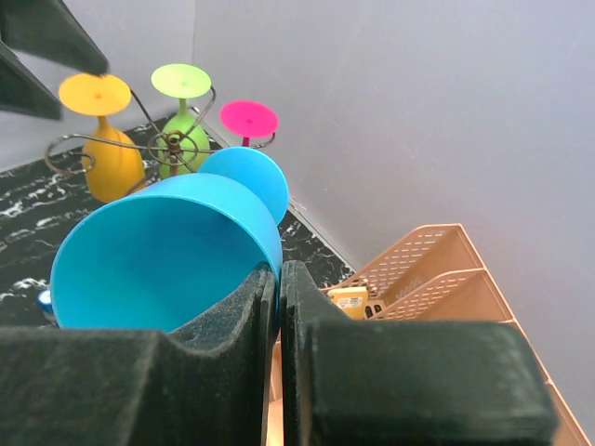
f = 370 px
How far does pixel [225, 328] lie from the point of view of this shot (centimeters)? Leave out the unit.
7.8
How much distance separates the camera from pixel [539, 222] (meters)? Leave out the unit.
0.542
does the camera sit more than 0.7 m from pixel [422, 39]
Nope.
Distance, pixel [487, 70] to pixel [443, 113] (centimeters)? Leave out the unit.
8.4
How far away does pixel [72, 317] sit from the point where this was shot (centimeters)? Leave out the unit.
14.2
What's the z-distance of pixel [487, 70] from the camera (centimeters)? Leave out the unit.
50.3
